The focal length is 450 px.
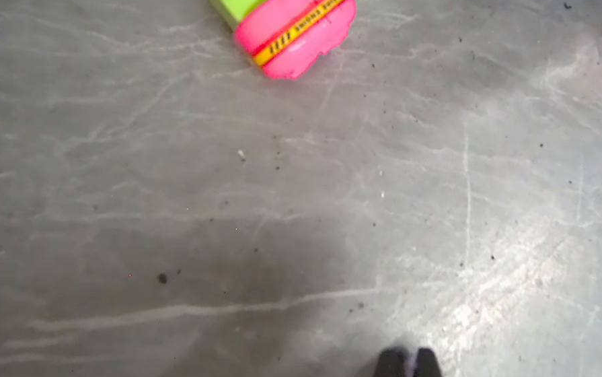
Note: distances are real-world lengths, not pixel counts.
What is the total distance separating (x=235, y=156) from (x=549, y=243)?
0.100m

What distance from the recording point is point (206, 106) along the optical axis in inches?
5.09

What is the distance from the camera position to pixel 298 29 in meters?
0.105

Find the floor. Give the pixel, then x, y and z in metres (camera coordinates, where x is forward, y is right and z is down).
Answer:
[58, 176], at (0.129, -0.057, -0.004)

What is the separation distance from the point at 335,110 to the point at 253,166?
0.087 ft

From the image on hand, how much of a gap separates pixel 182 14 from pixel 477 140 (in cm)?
9.1

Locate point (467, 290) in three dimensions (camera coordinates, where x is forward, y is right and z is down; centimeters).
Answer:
(13.6, 5.1, 2.9)

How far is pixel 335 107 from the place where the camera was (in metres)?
0.131

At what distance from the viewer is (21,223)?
0.424 ft

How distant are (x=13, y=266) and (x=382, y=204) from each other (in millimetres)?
90

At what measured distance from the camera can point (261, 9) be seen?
10.4 cm

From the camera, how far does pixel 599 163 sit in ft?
0.447

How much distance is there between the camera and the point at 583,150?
0.445 ft

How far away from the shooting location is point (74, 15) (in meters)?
0.127

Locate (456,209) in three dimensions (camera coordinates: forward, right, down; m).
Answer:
(0.135, 0.048, 0.006)
